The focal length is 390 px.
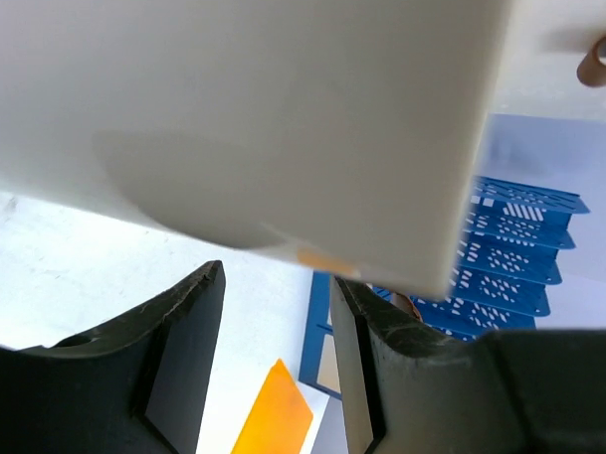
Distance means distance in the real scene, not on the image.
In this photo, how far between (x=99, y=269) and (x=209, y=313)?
112mm

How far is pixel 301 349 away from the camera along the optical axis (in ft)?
1.847

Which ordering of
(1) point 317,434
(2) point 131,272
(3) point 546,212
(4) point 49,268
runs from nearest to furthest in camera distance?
1. (4) point 49,268
2. (2) point 131,272
3. (3) point 546,212
4. (1) point 317,434

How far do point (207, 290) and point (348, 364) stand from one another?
0.048m

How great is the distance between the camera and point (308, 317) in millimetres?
549

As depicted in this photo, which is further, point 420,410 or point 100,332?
point 100,332

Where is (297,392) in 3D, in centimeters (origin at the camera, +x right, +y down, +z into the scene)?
(-0.9, 25.0, 58.6)

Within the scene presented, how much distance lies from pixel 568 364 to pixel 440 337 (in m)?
0.047

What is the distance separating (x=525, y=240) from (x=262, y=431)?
1.553 ft

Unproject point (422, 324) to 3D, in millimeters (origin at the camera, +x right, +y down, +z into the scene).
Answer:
(27, 22, 89)

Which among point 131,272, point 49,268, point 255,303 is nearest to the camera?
point 49,268

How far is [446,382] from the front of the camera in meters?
0.047

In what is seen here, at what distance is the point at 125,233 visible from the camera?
0.704 feet

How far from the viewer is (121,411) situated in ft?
0.207

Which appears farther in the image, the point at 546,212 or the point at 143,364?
the point at 546,212

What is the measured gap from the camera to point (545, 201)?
54.4cm

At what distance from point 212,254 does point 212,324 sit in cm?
17.6

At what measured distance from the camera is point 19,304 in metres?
0.169

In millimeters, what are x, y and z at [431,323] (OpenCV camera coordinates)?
(226, 170, 692)

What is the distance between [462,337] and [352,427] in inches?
25.66

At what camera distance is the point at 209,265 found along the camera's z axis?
13.8 centimetres

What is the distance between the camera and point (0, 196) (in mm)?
151

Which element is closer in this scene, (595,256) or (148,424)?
(148,424)
